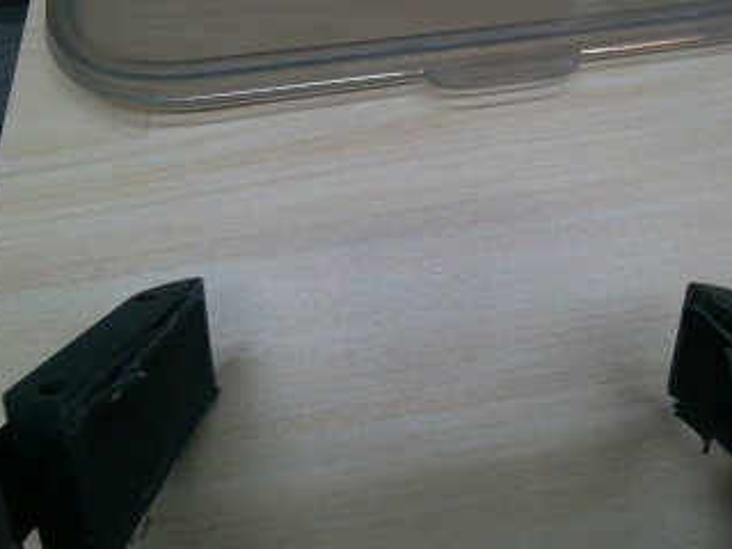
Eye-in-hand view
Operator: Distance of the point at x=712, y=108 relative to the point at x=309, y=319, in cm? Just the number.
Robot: 12.3
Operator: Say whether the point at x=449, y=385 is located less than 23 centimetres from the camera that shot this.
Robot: yes
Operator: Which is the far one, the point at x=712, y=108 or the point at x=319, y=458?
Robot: point at x=712, y=108
